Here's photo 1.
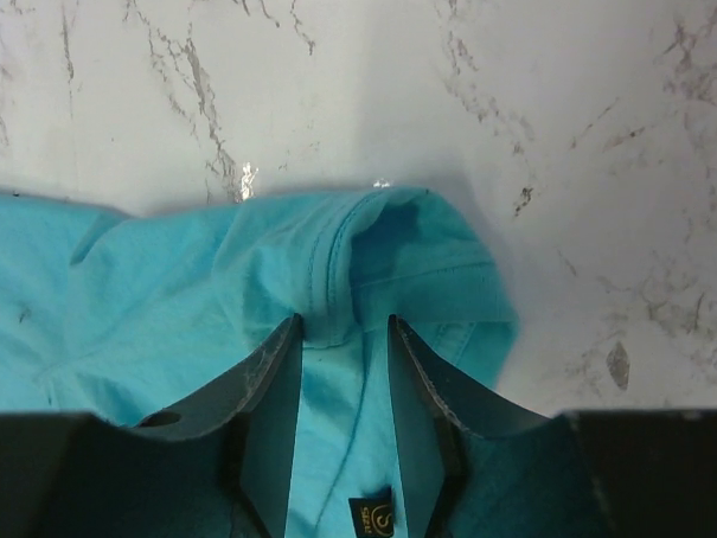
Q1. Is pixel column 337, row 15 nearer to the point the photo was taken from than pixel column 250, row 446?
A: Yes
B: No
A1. B

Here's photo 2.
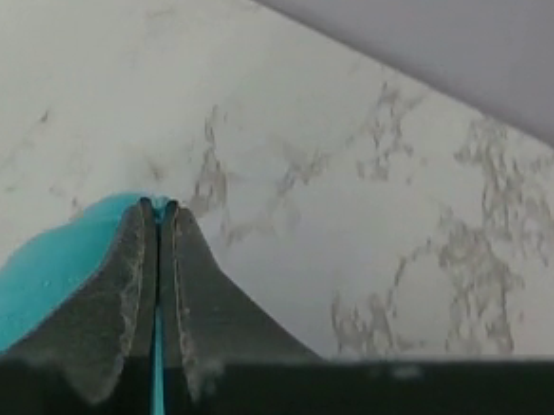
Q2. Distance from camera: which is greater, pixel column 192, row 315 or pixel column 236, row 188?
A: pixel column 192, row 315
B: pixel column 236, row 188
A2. B

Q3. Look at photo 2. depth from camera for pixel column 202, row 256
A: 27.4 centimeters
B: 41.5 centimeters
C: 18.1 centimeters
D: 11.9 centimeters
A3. D

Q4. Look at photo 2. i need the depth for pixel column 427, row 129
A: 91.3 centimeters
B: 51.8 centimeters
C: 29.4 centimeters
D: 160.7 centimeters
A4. C

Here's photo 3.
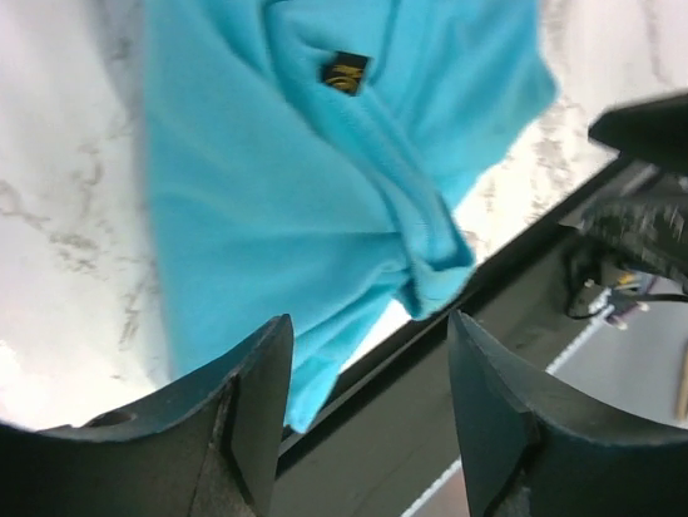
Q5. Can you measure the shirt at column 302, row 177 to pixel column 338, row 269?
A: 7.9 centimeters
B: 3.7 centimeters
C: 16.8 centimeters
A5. B

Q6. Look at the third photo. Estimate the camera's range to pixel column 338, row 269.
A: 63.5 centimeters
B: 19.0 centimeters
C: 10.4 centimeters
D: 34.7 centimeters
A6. B

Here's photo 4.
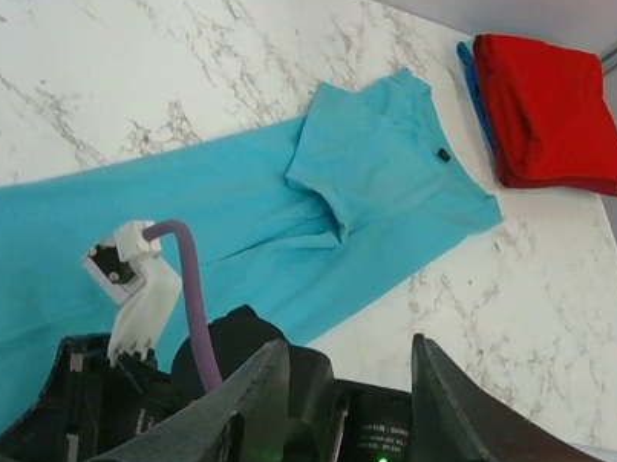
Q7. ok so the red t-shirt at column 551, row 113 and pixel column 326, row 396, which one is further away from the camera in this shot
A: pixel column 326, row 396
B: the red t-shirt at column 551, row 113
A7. B

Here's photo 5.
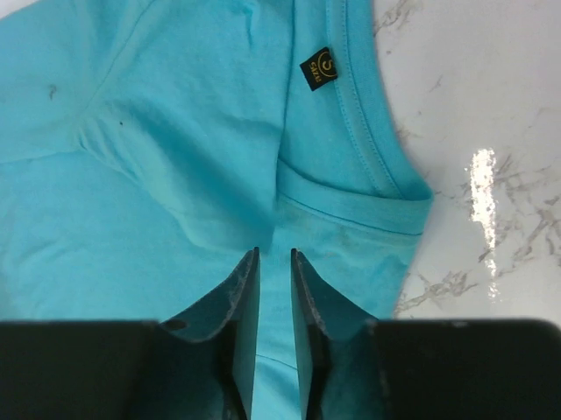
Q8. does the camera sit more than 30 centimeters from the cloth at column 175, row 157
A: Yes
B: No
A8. B

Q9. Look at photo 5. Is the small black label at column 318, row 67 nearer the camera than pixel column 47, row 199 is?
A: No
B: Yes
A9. B

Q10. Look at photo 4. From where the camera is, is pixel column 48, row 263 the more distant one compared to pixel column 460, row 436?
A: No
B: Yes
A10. B

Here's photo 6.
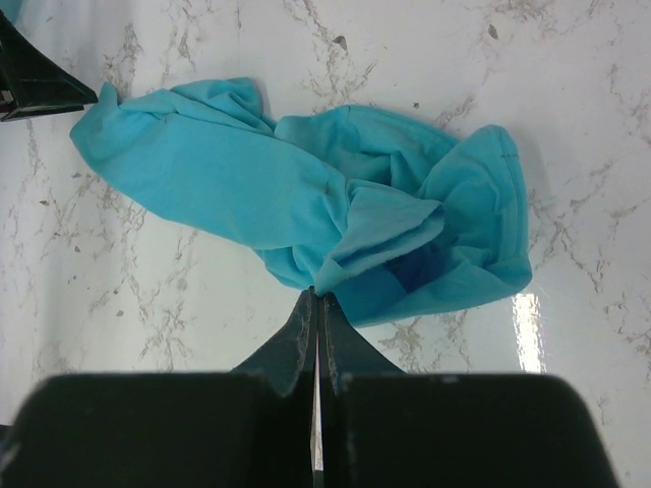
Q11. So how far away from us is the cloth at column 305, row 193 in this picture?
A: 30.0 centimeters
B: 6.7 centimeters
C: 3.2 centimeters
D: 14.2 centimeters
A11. A

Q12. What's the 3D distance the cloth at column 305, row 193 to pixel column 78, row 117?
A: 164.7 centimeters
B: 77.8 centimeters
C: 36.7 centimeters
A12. C

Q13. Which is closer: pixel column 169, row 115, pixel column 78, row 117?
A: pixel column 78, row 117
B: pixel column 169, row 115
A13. B

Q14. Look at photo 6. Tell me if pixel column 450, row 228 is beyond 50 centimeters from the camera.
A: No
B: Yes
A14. A

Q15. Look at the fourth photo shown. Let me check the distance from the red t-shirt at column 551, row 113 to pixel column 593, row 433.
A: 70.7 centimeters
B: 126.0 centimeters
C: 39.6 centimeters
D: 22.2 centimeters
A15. C

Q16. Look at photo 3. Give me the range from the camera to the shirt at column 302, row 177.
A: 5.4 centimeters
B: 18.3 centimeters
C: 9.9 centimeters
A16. B

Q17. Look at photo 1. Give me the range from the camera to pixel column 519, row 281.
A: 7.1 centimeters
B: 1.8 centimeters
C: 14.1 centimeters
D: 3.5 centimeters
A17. C

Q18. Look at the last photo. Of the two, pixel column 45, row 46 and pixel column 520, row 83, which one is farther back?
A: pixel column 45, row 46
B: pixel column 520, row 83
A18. A

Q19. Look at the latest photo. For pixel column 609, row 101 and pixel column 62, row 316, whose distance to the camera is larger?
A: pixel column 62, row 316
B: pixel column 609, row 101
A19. A

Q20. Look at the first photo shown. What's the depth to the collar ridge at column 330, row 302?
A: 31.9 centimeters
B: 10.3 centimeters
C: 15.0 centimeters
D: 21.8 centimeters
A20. C

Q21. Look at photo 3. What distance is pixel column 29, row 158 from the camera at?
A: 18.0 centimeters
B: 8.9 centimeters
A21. A

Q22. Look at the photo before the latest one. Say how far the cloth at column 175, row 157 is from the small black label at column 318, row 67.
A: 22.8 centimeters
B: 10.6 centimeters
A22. B

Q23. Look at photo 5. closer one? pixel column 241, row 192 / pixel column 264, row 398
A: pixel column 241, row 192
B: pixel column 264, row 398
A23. A

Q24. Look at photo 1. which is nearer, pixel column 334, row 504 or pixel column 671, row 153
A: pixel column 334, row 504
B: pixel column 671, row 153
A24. B

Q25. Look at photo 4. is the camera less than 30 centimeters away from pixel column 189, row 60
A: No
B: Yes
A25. A

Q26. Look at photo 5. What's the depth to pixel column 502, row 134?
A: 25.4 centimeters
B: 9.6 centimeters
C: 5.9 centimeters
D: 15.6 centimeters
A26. D

